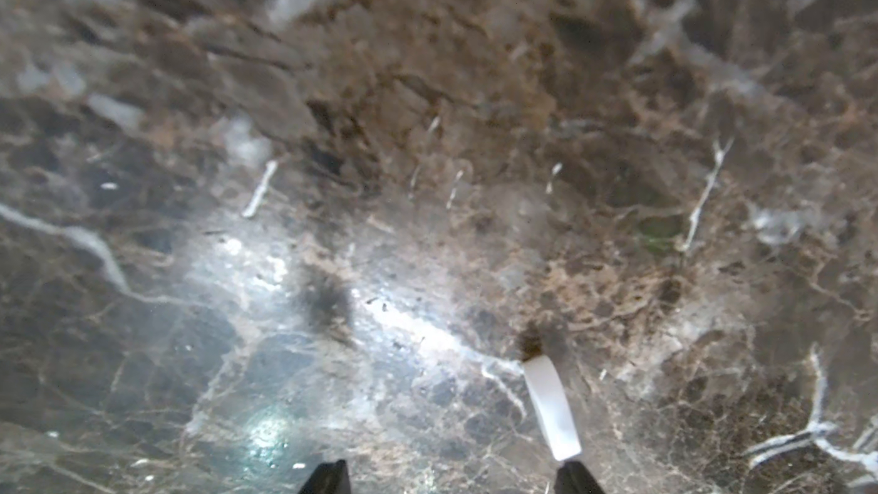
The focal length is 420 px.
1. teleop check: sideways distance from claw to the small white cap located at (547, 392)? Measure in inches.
For the small white cap located at (547, 392): 0.9 inches right.
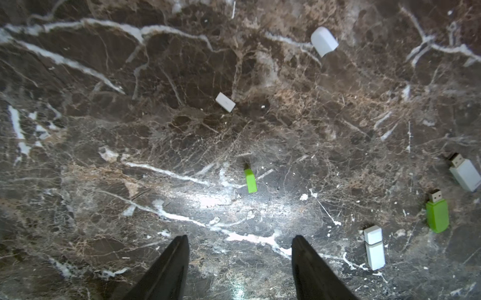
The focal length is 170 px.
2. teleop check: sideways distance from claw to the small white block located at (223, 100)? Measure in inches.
For the small white block located at (223, 100): 0.5 inches left.
